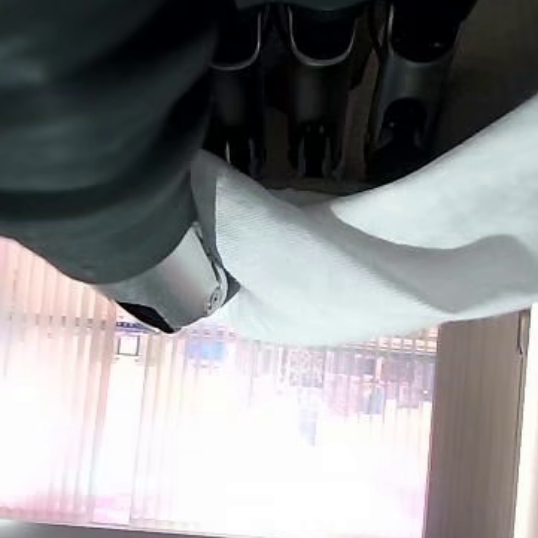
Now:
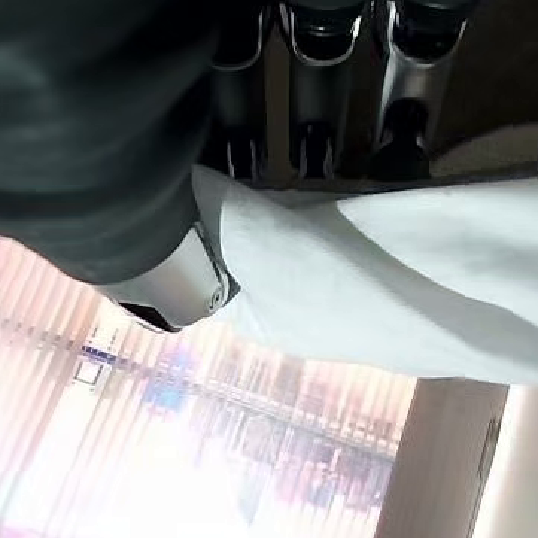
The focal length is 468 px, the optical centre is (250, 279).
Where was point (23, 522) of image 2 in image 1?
[111, 489]
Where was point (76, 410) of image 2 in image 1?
[128, 382]
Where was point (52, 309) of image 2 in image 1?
[77, 296]
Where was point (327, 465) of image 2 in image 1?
[372, 375]
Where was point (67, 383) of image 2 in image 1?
[112, 360]
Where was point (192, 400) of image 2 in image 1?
[232, 347]
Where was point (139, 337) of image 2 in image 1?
hidden
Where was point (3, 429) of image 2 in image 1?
[67, 414]
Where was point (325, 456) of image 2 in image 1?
[368, 368]
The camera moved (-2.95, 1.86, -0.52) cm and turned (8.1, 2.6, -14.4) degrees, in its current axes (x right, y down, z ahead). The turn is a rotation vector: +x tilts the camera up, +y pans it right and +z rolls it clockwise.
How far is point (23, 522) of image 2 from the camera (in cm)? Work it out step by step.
Same point in image 1: (111, 489)
Lens distortion: small
Corrected for the turn = (111, 489) rotated by (-8.1, -2.6, 14.4) degrees = (15, 529)
Disparity in x = 15 - 23 = -8 px, too small to triangulate
Depth by eye ≈ 150.5 cm
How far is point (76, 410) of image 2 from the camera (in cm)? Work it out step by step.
Same point in image 1: (128, 382)
Lens distortion: small
Corrected for the turn = (128, 382) rotated by (-8.1, -2.6, 14.4) degrees = (69, 417)
Disparity in x = 69 - 76 = -7 px, too small to triangulate
Depth by eye ≈ 155.0 cm
